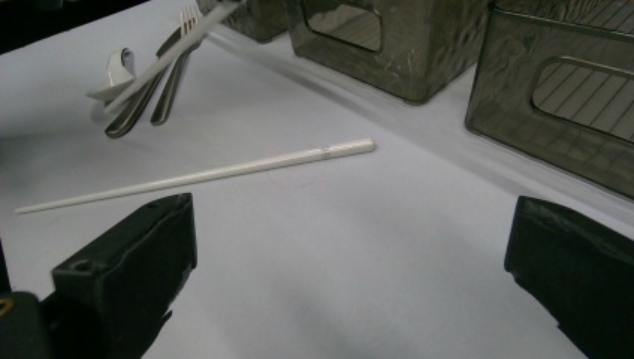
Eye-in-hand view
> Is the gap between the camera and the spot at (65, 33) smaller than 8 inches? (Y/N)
N
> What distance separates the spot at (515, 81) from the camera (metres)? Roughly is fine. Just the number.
0.17
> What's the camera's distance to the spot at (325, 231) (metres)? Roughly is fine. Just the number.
0.18
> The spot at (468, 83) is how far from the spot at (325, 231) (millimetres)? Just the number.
164
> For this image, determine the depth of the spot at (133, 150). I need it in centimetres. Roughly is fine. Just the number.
26
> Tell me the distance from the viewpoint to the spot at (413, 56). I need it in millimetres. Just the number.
213
